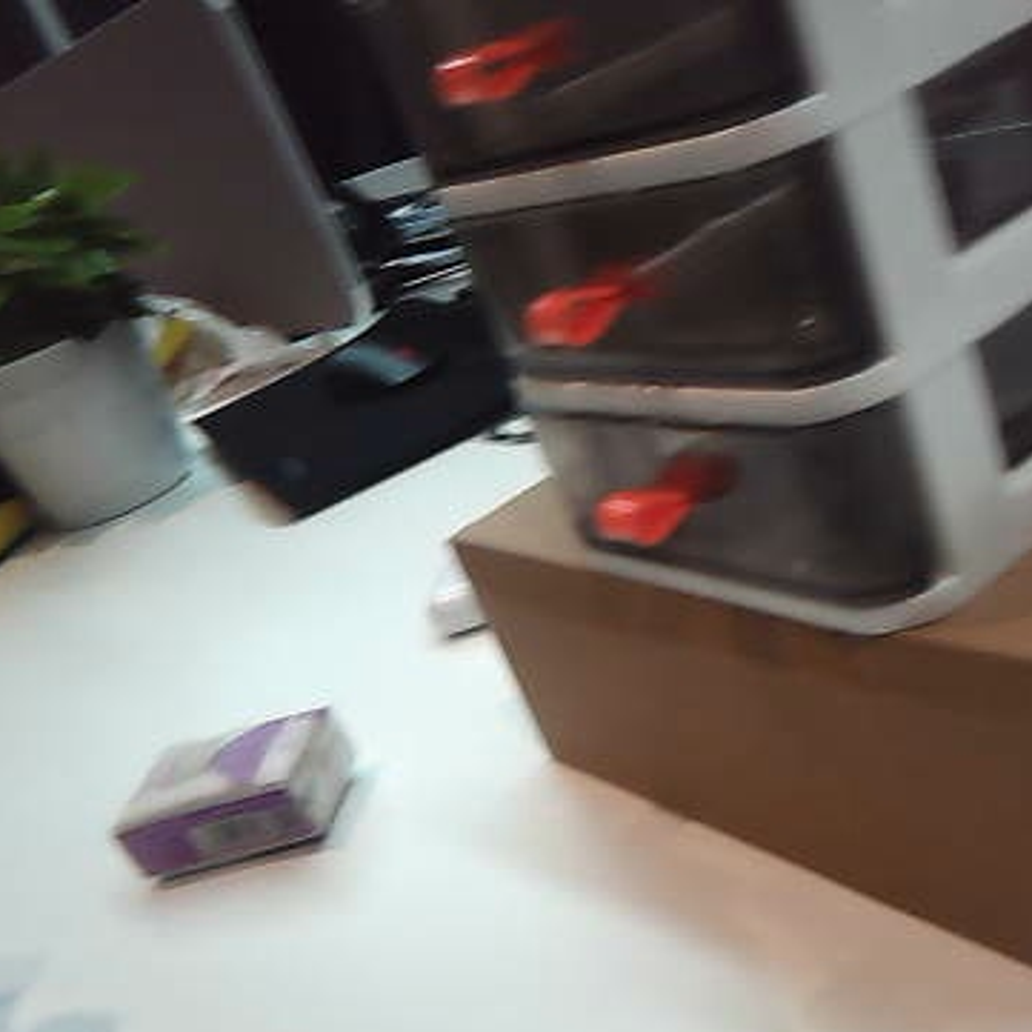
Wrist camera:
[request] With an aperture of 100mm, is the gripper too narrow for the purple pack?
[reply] nope
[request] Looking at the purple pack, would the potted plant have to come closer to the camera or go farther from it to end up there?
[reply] closer
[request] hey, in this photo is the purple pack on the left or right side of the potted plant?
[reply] right
